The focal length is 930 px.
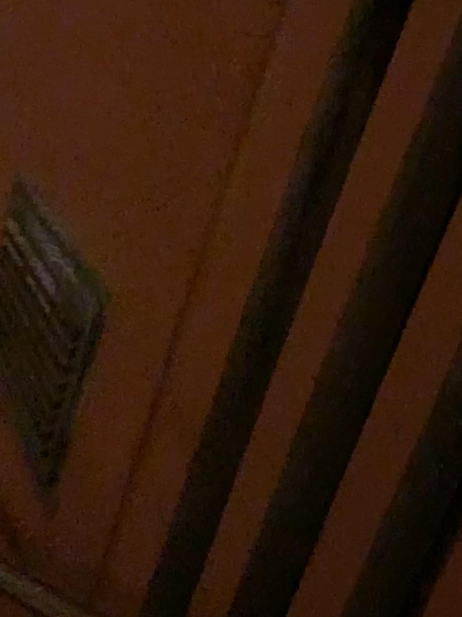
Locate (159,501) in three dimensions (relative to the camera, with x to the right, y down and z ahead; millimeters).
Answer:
(-90, 240, 1175)

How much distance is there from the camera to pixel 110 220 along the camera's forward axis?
1311 mm

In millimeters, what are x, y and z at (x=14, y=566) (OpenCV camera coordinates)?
(-358, 426, 1545)

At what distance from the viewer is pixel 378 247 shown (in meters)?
0.92

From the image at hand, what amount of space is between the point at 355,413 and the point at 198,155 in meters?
0.36

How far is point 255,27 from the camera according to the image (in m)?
1.05

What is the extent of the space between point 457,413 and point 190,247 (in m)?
0.40

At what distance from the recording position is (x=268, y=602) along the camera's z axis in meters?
1.12

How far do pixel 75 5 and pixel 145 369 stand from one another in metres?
0.68

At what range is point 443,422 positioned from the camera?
883 millimetres

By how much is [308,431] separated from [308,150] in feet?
0.99

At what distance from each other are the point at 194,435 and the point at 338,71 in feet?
1.50

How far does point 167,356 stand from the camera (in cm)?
118

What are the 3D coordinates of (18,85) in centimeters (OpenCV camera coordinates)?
(-42, -44, 178)

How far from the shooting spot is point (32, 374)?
1548mm

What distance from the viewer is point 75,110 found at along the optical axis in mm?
1491

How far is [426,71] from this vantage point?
0.86m
